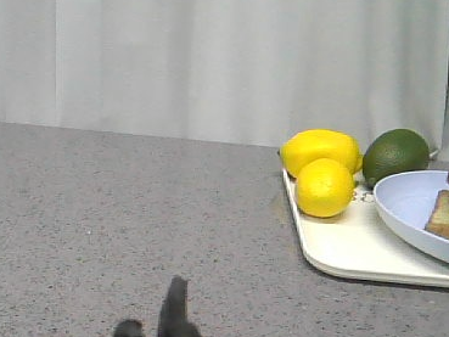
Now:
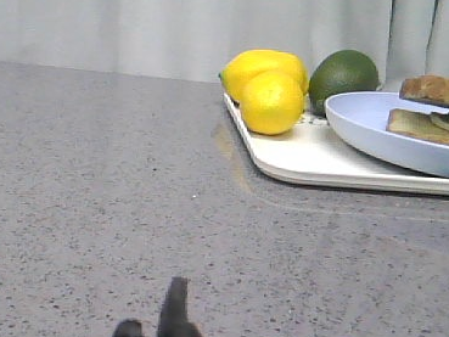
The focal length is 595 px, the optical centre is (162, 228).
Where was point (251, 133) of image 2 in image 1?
[302, 215]
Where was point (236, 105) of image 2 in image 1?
[292, 180]
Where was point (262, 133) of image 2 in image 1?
[313, 215]
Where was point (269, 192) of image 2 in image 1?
[314, 287]
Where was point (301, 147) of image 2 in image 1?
[349, 232]
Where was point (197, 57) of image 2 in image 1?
[260, 124]
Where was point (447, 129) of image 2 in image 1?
out of view
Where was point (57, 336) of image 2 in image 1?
out of view
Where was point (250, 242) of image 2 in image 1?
out of view
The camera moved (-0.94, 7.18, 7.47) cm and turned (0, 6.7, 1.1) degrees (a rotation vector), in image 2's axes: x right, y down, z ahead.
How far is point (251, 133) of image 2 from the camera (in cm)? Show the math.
Same point in image 1: (302, 215)
Lens distortion: small
Without the rotation = (302, 215) rotated by (0, -6.7, -1.1) degrees = (230, 213)
Disparity in y = 213 − 133 = 80 px
Pixels from centre = 213 − 228 = -15 px
Depth = (focal length × move down − pixels from centre × move ahead) ÷ disparity = (595 × 7.18 − (-15) × 7.47) ÷ 80 = (4272.1 − (-112.05)) ÷ 80 = 4384.15 ÷ 80 = 54.8 cm
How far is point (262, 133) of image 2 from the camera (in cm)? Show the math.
Same point in image 1: (313, 215)
Lens distortion: small
Without the rotation = (313, 215) rotated by (0, -6.7, -1.1) degrees = (240, 213)
Disparity in y = 213 − 133 = 80 px
Pixels from centre = 213 − 228 = -15 px
Depth = (focal length × move down − pixels from centre × move ahead) ÷ disparity = (595 × 7.18 − (-15) × 7.47) ÷ 80 = (4272.1 − (-112.05)) ÷ 80 = 4384.15 ÷ 80 = 54.8 cm
